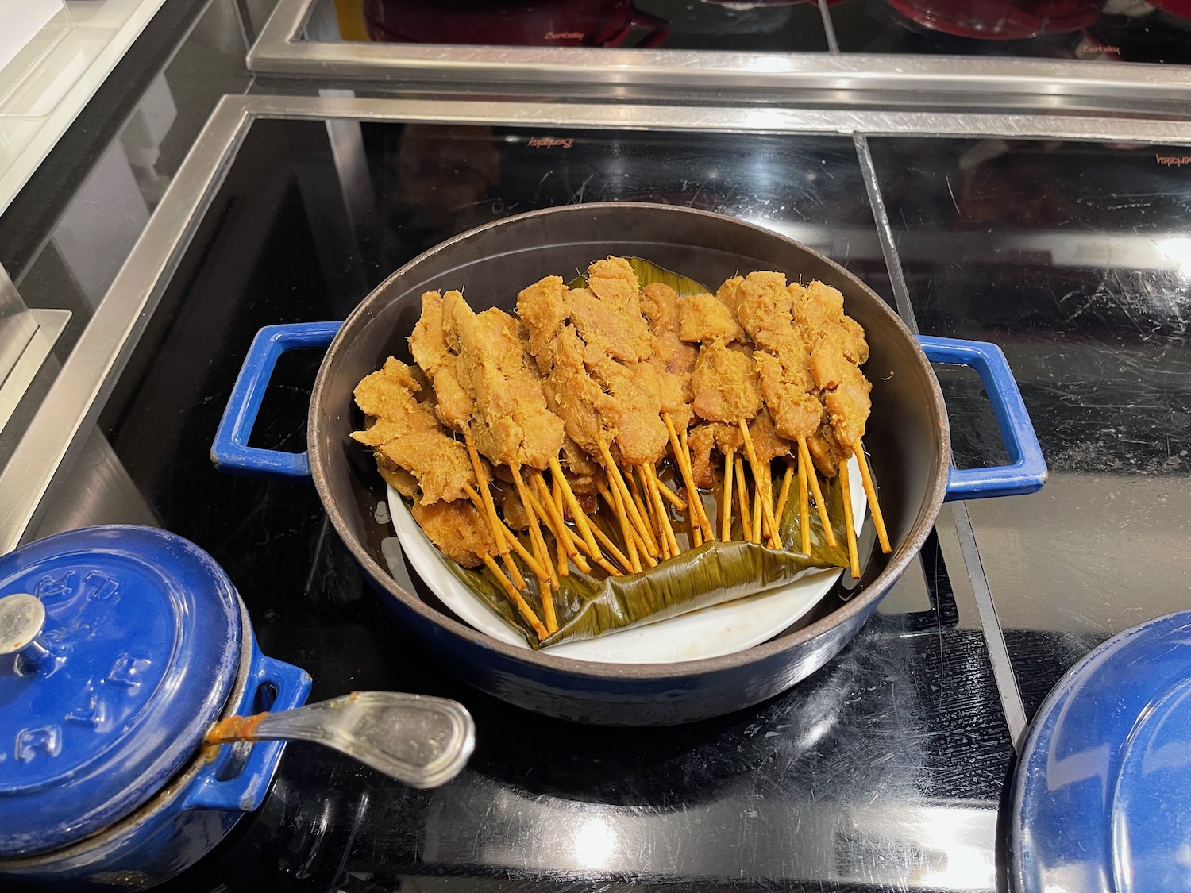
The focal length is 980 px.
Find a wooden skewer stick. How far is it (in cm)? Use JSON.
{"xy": [492, 512], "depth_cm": 43.7}
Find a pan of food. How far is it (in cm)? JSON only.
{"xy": [629, 452], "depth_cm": 44.8}
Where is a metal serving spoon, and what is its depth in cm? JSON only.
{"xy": [371, 733], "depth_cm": 31.6}
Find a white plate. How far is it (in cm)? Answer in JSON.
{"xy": [640, 638], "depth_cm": 42.7}
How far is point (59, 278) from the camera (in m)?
0.592
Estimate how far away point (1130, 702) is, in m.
0.395
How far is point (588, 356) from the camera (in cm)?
46.1
